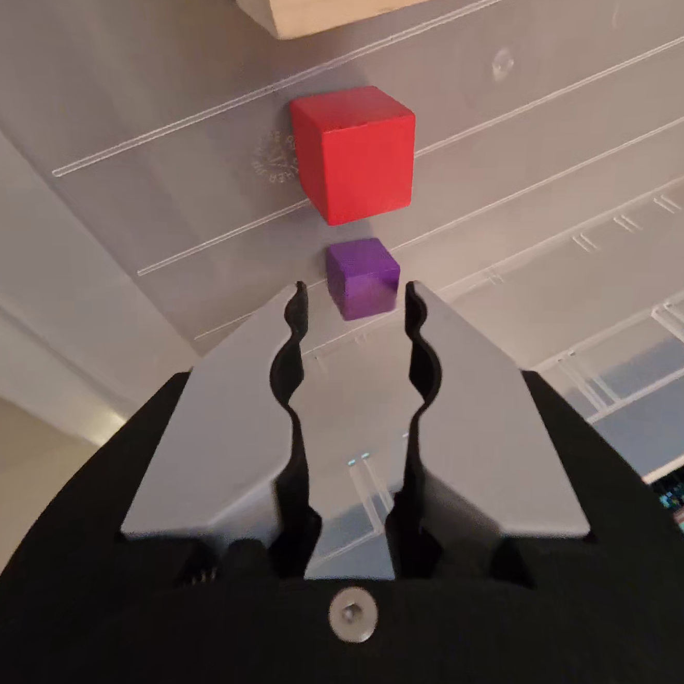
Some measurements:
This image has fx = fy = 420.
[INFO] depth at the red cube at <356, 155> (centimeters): 10.0
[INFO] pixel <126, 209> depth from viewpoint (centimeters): 11.9
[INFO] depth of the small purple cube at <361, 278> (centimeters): 13.6
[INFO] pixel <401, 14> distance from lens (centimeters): 10.7
